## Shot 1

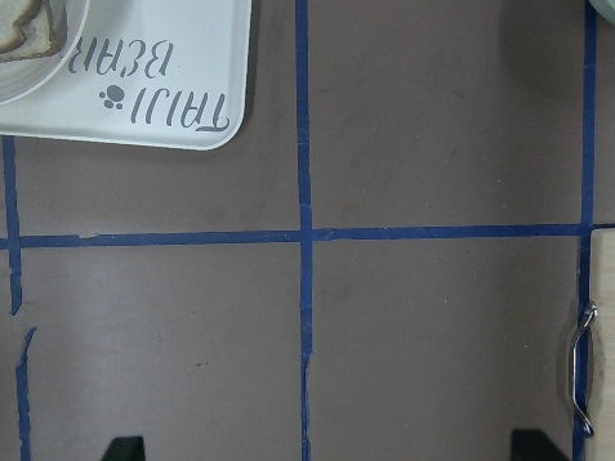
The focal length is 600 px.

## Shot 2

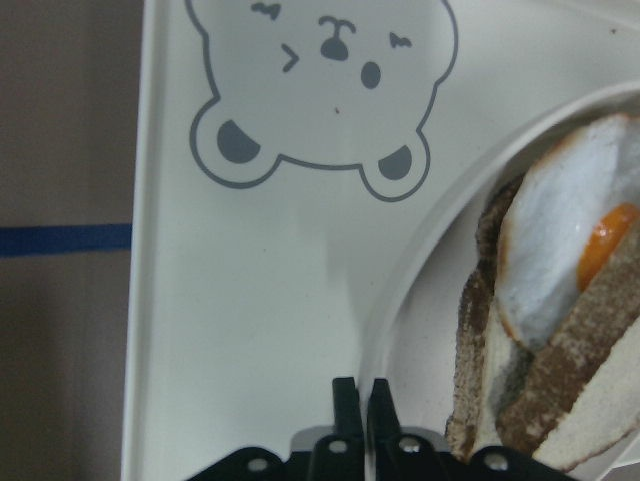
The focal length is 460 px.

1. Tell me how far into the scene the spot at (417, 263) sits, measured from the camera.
It's about 16.8 centimeters away.
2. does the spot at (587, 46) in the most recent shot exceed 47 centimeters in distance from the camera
no
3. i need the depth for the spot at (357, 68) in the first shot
49.4 centimeters.
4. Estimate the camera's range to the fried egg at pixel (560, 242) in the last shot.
Maybe 15.9 centimeters.
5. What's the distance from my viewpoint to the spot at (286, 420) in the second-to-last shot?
About 51.9 centimeters.
